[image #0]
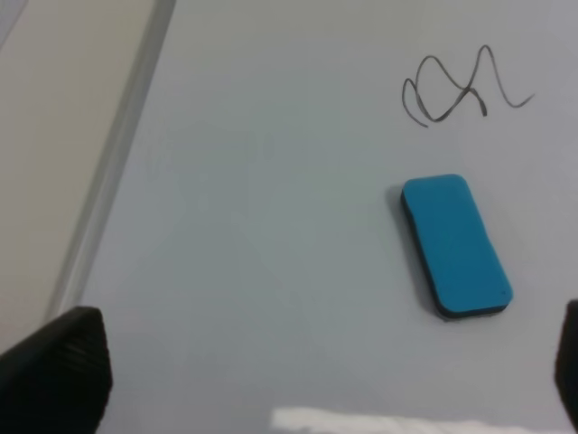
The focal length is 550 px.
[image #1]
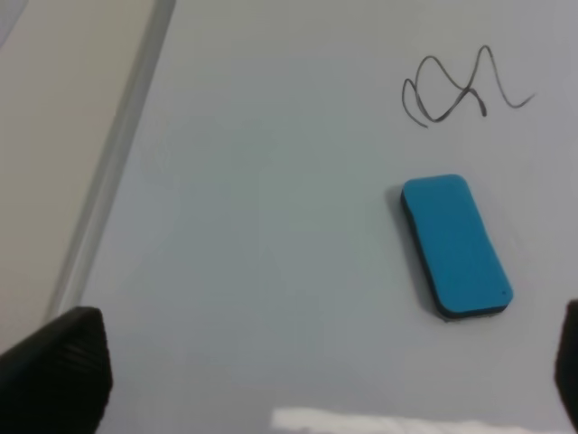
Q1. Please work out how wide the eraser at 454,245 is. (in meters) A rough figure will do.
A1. 0.05 m

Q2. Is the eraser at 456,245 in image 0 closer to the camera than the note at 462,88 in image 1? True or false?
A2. True

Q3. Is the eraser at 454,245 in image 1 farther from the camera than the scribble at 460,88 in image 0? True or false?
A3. False

